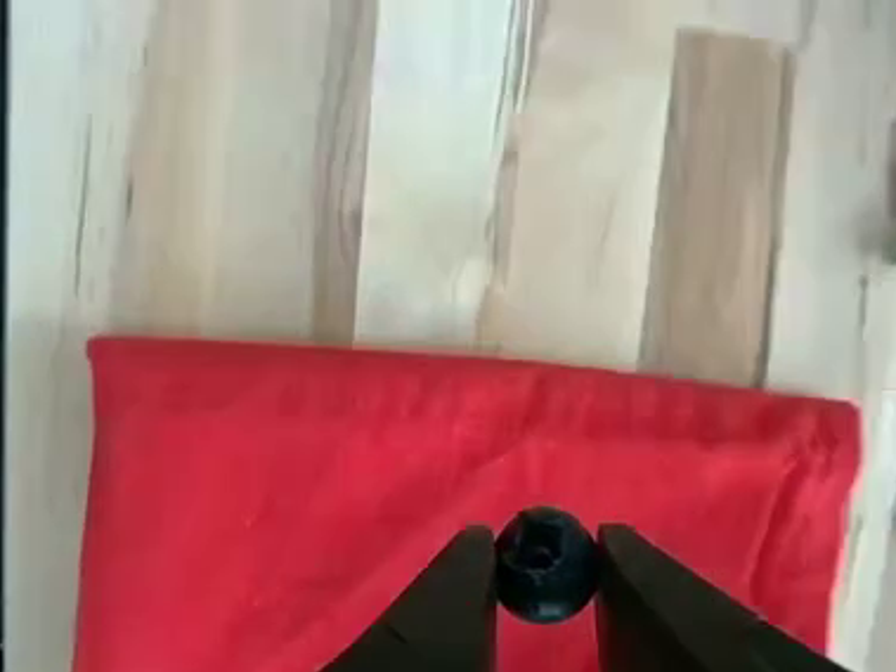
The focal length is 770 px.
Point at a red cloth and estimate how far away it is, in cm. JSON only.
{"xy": [301, 464], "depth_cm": 21.6}
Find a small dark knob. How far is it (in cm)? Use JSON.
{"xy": [547, 547], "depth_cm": 9.9}
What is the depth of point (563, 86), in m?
0.22
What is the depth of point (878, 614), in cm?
26.8
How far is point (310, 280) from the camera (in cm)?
21.9
